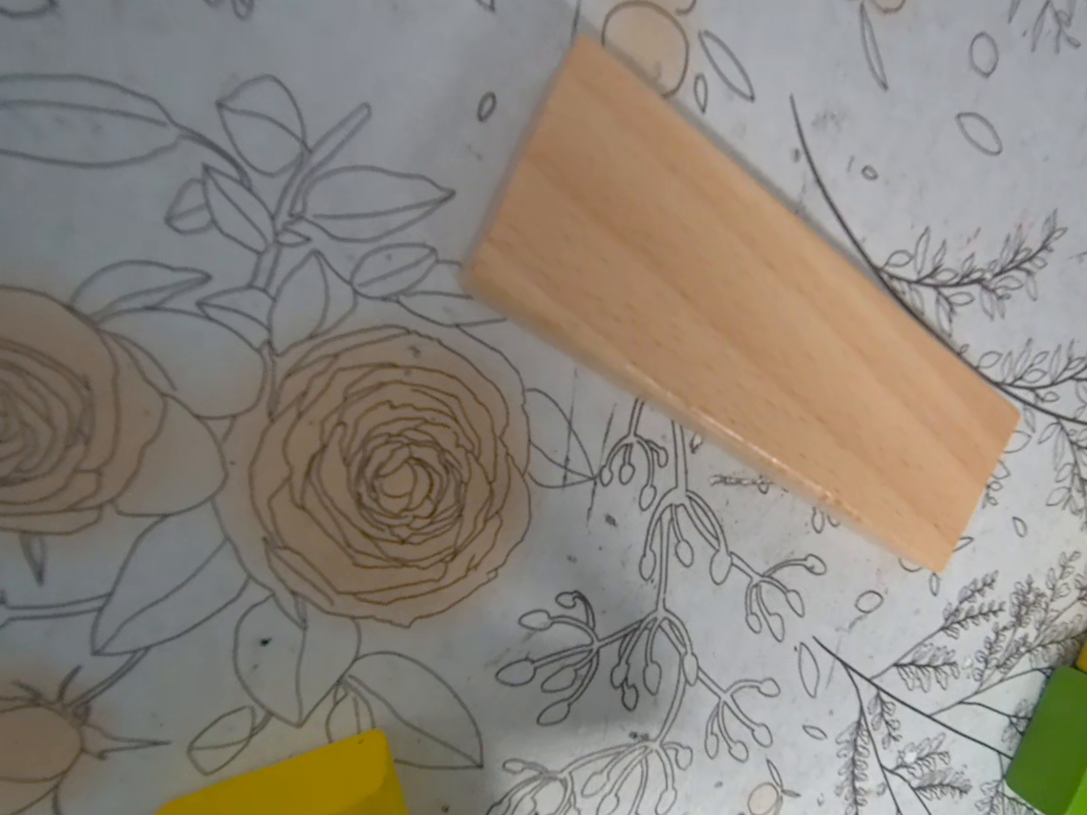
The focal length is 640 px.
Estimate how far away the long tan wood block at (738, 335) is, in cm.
8.4
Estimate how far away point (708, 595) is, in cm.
11.2
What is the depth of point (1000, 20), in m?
0.11
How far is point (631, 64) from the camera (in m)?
0.09
